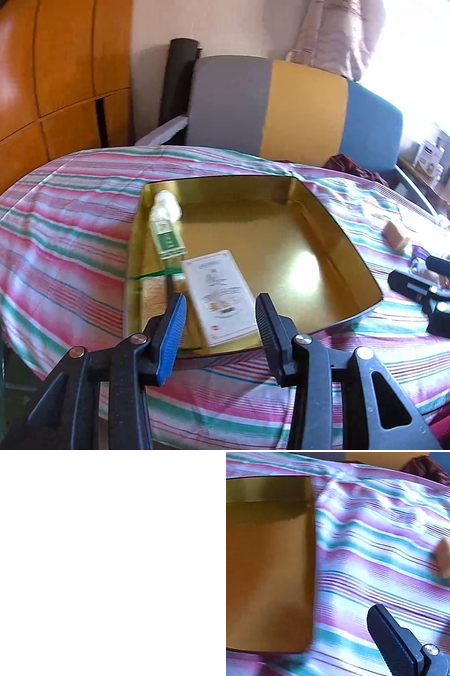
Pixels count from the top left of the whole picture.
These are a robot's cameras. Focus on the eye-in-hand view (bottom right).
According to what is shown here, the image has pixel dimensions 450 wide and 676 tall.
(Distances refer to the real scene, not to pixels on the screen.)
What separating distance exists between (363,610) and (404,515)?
8.29 inches

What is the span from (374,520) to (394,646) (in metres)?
0.280

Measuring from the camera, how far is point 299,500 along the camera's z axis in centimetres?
34.3

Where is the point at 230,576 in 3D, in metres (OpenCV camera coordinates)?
(-0.139, 0.019, 0.242)

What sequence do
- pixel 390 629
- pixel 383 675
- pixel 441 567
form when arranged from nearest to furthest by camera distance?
pixel 390 629, pixel 383 675, pixel 441 567

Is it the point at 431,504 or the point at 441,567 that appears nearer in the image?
the point at 441,567

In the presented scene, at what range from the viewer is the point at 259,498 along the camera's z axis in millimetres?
334

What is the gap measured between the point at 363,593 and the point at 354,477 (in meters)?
0.324

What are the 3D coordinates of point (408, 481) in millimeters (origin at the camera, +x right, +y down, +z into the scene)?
(183, -194, 461)

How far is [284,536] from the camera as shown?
0.296m

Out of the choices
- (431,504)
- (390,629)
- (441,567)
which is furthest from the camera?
(431,504)

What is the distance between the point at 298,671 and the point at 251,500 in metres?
0.295

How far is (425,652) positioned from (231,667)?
0.187 metres

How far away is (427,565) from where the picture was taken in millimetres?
304

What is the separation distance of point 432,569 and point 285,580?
22.2cm

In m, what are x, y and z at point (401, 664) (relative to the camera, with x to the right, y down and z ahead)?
(0.030, 0.043, 0.081)

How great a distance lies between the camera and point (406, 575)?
0.286 meters

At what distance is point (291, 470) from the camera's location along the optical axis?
427 mm

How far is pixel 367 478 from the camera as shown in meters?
0.467

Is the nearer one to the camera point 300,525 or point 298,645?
point 298,645

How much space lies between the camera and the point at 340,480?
40.8 centimetres

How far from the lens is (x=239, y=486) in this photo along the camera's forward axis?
1.021ft

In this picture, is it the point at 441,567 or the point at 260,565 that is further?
the point at 441,567
